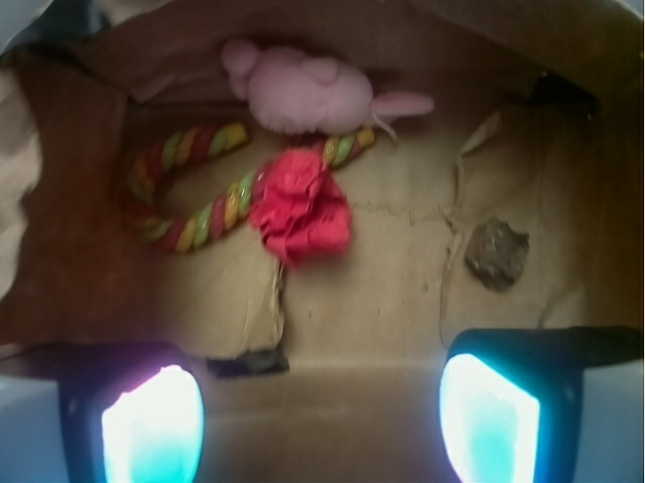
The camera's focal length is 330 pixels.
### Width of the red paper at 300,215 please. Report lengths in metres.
0.047 metres

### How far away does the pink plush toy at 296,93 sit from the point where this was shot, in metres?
0.154 metres

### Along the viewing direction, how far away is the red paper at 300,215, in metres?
0.157 metres

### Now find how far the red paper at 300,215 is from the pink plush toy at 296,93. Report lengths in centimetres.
5.8 centimetres

